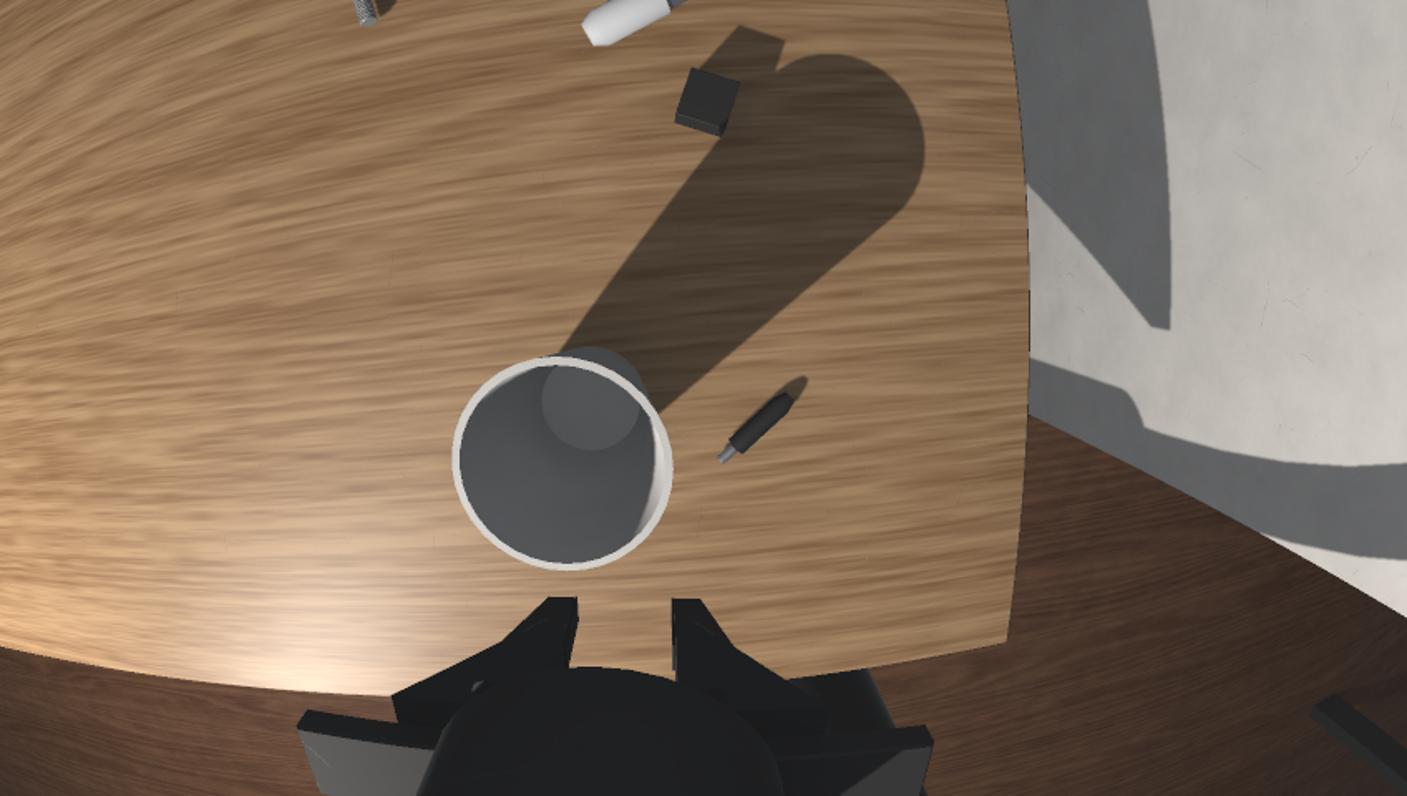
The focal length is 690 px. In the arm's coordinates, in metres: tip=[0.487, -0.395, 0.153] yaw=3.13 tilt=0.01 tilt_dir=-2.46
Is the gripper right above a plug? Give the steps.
Plug: at (757, 427)
Where the gripper would land: (642, 431)
Gap right in the picture ≈ 0.058 m
Gap up in the picture ≈ -0.003 m
Picture right, in the arm's axes = (cos(yaw), sin(yaw)) = (cos(3.13), sin(3.13)) = (-1.000, 0.012)
Picture up, in the arm's axes = (-sin(yaw), cos(yaw)) = (-0.012, -1.000)
Move = gap right × picture right + gap up × picture up = 0.058 × (-1.000, 0.012) + (-0.003) × (-0.012, -1.000) = (-0.058, 0.004) m
New position = tip + move = (0.487, -0.395) + (-0.058, 0.004) = (0.429, -0.391) m
Length of the move = √((-0.058)² + 0.004²) = 0.058 m
Lined up (within 0.02 m)? 0.058 ≥ 0.02, so no
